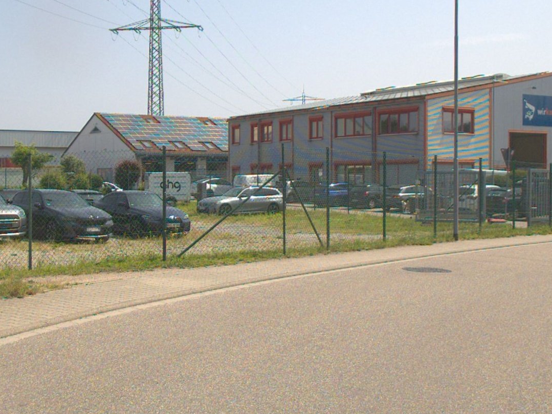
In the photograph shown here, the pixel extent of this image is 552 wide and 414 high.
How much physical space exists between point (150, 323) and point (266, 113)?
2321 inches

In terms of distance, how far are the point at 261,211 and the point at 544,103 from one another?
1109 inches

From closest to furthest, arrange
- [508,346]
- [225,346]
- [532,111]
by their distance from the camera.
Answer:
1. [225,346]
2. [508,346]
3. [532,111]

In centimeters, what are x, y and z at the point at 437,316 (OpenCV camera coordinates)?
(189, 123, 997)

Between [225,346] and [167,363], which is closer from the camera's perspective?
[167,363]

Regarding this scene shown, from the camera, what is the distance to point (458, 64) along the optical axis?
21.7m

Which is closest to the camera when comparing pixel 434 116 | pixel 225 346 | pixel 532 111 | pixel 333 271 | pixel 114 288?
pixel 225 346

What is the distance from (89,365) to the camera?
680cm

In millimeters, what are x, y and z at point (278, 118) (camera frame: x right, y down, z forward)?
(156, -6662, 65430)

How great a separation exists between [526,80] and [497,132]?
4.63 meters

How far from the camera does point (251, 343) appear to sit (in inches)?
313

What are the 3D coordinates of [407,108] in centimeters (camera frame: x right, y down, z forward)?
(843, -607, 5420)

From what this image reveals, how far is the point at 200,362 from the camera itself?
7.11m

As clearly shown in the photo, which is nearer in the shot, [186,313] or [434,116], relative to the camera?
[186,313]

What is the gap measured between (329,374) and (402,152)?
48.9 metres

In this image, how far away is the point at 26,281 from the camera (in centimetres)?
1160

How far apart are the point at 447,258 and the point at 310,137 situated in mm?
45747

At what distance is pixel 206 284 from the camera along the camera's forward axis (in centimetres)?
1177

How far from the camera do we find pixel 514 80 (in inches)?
2287

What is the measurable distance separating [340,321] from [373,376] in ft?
8.25

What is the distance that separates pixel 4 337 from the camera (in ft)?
25.2

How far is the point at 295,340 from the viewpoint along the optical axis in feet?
26.8
